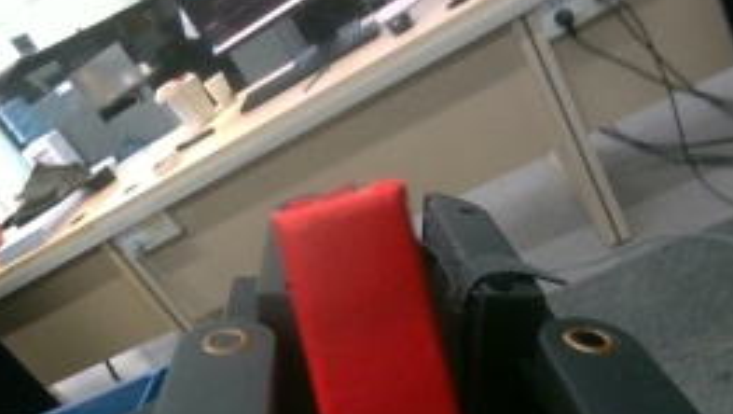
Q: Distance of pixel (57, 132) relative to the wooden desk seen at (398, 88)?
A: About 355.2cm
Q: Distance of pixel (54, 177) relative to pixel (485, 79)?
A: About 132.0cm
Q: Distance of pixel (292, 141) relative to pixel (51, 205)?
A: About 86.0cm
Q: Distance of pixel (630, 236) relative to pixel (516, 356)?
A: About 168.4cm
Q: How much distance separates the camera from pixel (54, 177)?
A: About 181.2cm
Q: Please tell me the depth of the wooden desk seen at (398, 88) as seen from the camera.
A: About 137.3cm
